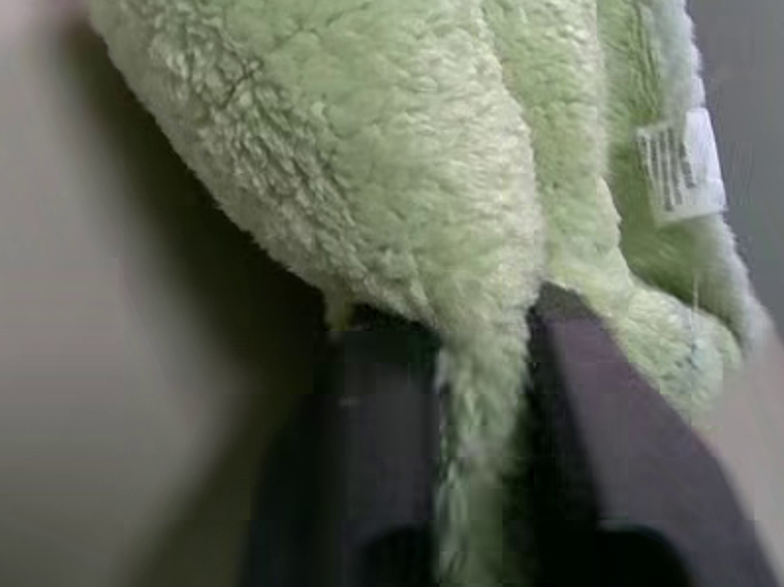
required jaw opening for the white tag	1.2 centimeters
